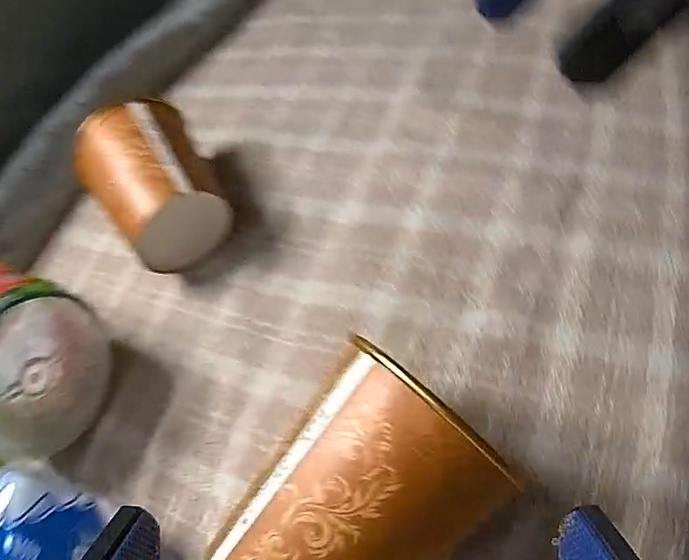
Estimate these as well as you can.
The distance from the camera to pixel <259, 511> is 13.7 cm.
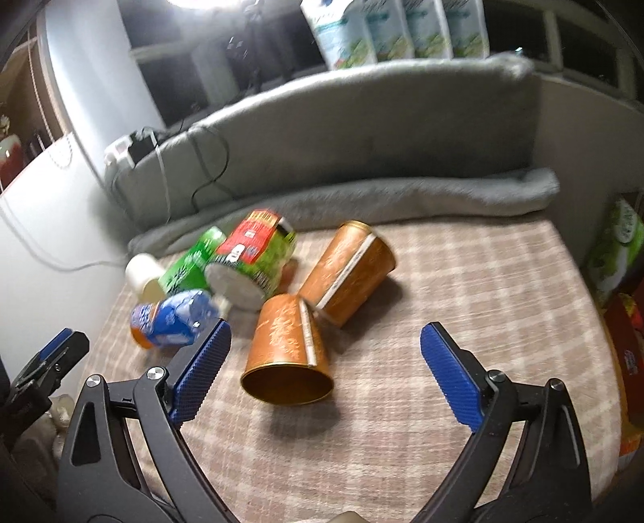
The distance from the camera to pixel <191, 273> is 29.5 cm.
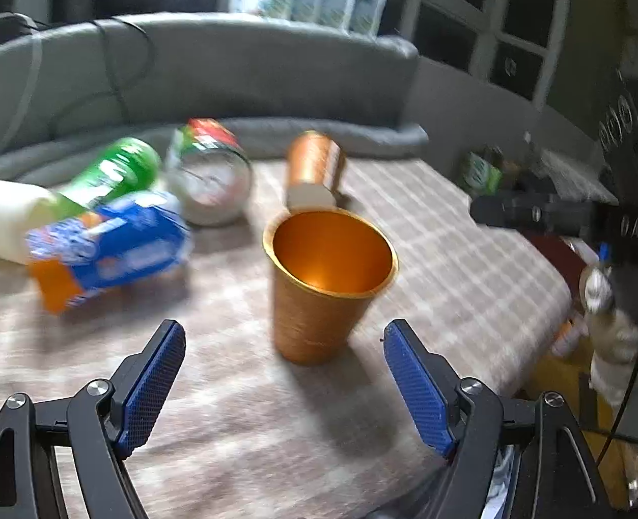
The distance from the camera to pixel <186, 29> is 28.2 cm.
